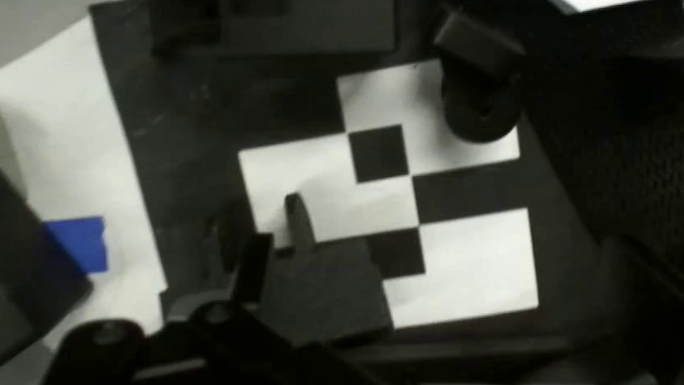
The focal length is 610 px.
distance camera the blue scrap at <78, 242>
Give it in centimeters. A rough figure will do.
24 cm
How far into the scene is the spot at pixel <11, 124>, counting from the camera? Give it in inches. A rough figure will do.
9 in
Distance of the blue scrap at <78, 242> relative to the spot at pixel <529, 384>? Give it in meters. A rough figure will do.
0.18 m
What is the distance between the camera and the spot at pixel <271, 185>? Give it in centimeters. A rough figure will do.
23 cm
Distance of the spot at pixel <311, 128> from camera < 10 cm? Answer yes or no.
No
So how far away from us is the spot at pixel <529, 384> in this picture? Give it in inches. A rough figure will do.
9 in
